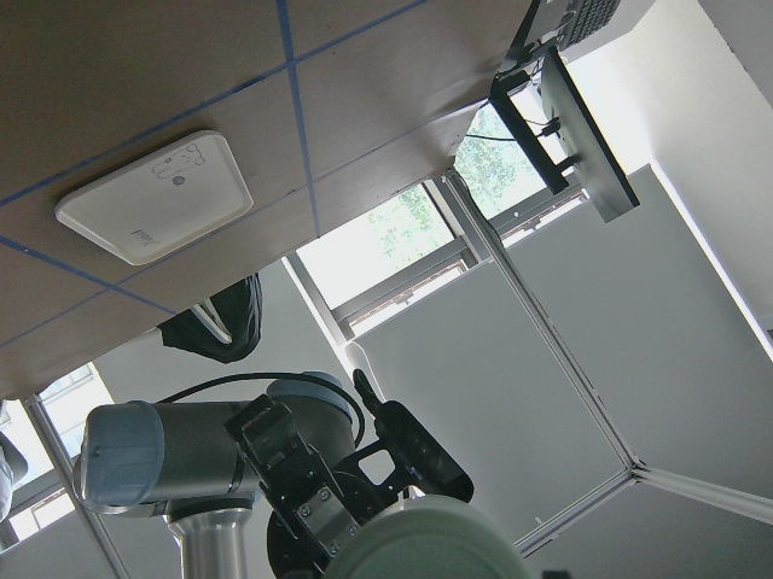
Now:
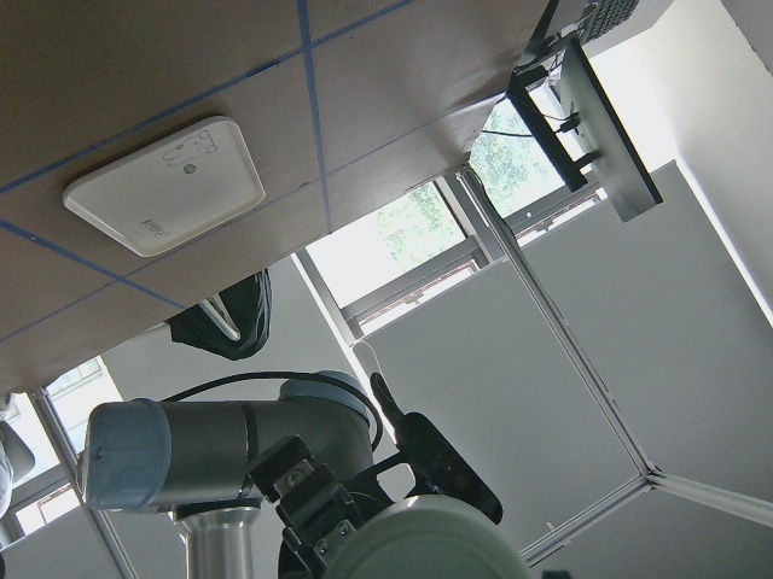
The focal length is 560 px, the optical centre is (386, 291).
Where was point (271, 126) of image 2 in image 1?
[257, 137]
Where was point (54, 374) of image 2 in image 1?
[48, 380]
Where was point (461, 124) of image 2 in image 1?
[444, 131]
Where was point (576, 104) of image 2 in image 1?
[556, 109]
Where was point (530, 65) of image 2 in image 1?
[512, 71]
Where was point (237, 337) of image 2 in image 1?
[228, 340]
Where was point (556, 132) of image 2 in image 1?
[537, 136]
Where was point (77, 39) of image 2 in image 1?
[69, 63]
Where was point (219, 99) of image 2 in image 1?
[206, 114]
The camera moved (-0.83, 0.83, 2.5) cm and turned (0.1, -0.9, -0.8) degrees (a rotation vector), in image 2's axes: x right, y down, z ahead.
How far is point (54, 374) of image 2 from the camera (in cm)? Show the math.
In image 1: (48, 380)
Lens distortion: small
Without the rotation = (48, 380) rotated by (-0.1, 0.9, 0.8) degrees = (59, 376)
Shift in x = 59 - 54 = 5 px, too small to triangulate
Depth: about 129.2 cm
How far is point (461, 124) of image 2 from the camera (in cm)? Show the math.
In image 1: (444, 131)
Lens distortion: small
Without the rotation = (444, 131) rotated by (-0.1, 0.9, 0.8) degrees = (455, 133)
Shift in y = 133 - 124 = 9 px, too small to triangulate
Depth: about 117.1 cm
